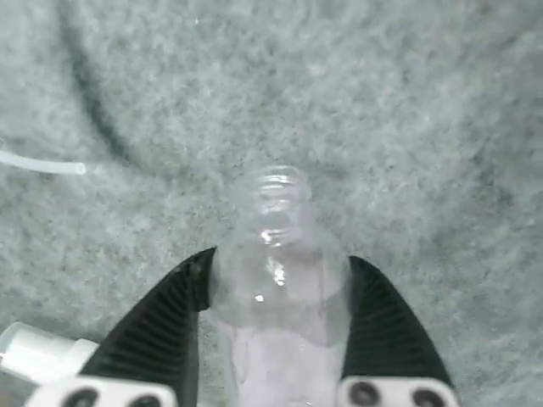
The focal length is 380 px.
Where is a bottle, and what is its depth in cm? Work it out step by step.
Pixel: (280, 281)
Opposite edges: (209, 286), (349, 286)
Size in pixels = 349 - 209 = 140 px
Real size ≈ 4.4 cm
Depth = focal length · real size / size in pixels = 380 · 4.4 / 140 = 11.9 cm
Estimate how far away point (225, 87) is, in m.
0.110
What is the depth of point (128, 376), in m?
0.081
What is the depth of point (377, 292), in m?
0.110
